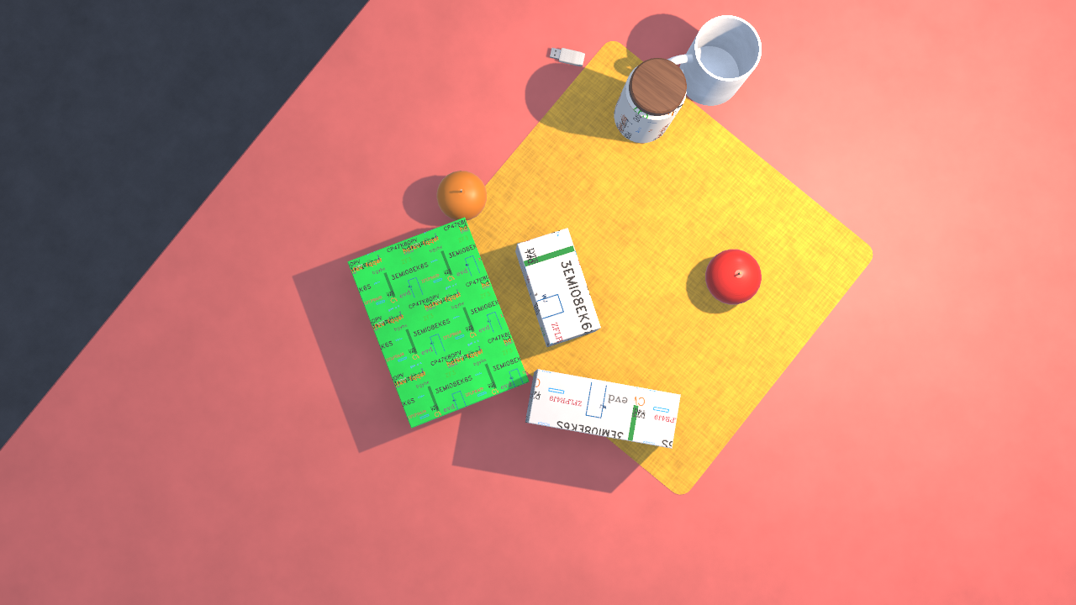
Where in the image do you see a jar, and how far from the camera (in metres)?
(650,100), 1.317 metres

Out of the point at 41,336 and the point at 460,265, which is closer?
the point at 460,265

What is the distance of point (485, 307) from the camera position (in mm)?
1370

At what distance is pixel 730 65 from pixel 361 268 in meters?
0.53

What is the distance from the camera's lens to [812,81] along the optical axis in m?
1.48

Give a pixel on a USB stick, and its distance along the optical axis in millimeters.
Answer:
[567, 56], 1456 millimeters

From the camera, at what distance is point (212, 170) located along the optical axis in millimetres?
2212

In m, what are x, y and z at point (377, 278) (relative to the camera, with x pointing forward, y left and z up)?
(1.367, 0.187, 0.028)

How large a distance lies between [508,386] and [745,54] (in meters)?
0.50

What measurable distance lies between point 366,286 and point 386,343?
0.07 meters

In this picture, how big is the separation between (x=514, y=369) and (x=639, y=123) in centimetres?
32.2

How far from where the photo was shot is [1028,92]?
1.49 meters

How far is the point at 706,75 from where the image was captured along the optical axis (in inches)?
53.69

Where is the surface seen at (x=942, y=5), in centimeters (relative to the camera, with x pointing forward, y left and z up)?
(149.4, -51.6, 37.9)

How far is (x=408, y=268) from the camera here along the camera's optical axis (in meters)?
1.37

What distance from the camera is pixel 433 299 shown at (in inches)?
53.87

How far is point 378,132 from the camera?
1.44 m

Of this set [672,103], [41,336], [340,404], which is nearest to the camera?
[672,103]

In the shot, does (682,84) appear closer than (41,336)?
Yes
